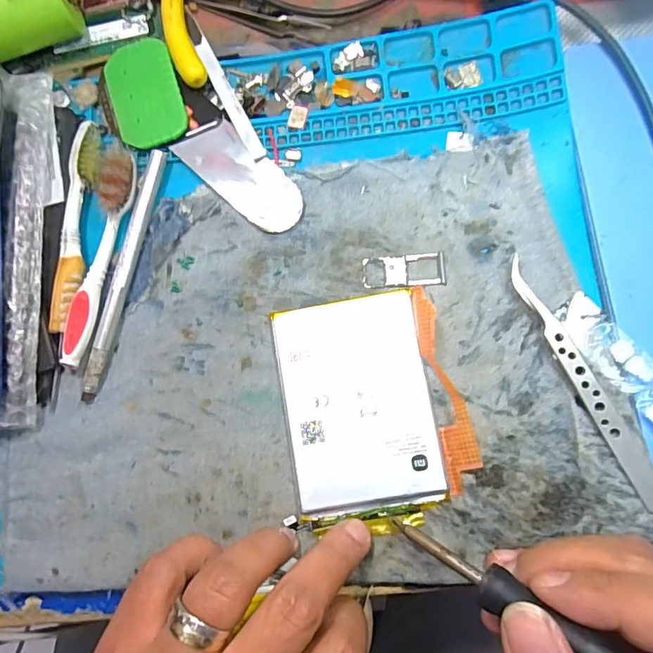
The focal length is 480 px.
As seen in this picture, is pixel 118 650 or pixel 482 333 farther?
pixel 482 333

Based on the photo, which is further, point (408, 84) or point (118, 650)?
point (408, 84)

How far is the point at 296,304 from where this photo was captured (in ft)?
0.75

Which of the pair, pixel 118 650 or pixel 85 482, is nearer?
pixel 118 650

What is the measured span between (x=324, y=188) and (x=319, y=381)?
9.4 cm

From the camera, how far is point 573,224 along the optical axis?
8.77 inches

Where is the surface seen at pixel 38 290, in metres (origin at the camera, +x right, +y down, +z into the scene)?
(-0.137, -0.017, 0.228)

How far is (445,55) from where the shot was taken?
9.39 inches

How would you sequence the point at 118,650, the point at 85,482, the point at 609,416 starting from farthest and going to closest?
the point at 85,482
the point at 609,416
the point at 118,650

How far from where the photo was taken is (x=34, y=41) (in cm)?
24.2

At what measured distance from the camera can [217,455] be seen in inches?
8.64

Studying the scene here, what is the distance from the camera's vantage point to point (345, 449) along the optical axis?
0.694 ft

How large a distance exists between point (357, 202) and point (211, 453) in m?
0.14

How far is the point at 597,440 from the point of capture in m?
0.20

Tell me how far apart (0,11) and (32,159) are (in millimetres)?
69

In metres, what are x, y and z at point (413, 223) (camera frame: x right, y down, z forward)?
(0.042, -0.050, 0.231)

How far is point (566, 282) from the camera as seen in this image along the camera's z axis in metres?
0.22

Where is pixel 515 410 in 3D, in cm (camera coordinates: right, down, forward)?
(8.2, 3.7, 20.9)

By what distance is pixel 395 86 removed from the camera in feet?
0.79

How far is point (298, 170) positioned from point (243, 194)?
30 mm

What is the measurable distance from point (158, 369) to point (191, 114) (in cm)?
12.9

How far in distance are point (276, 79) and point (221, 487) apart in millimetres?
204

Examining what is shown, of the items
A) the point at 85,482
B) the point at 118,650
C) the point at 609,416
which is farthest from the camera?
the point at 85,482
